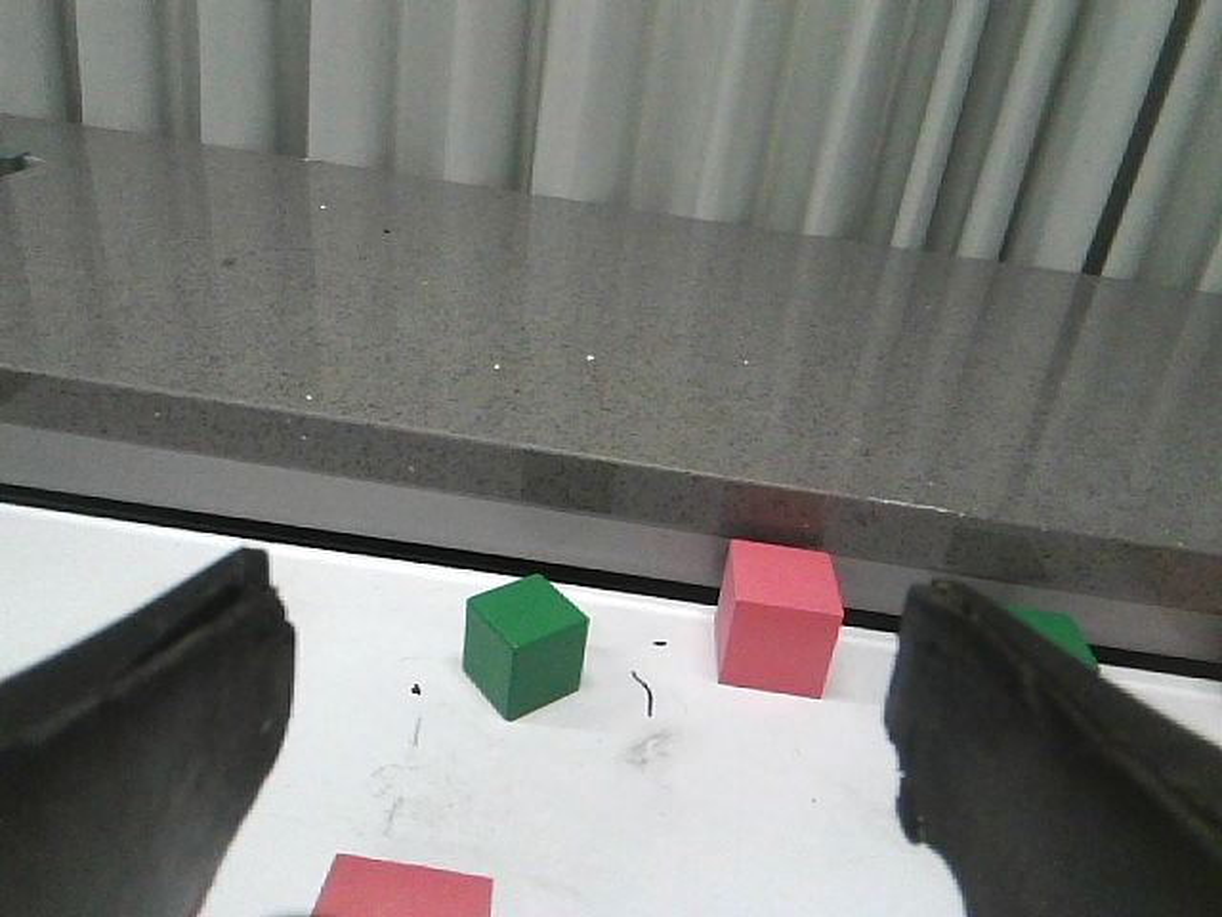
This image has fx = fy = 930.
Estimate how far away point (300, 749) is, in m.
0.46
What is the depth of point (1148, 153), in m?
1.07
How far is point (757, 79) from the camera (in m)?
1.07
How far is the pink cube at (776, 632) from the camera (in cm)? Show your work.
True size: about 8.1 cm
Edge pixels: (768, 688), (790, 548)
Size in the image = sqrt((790 - 768)^2 + (688 - 548)^2) = 142 px
Distance = focal length * true size / size in the image = 930 * 8.1 / 142 = 53.0 cm
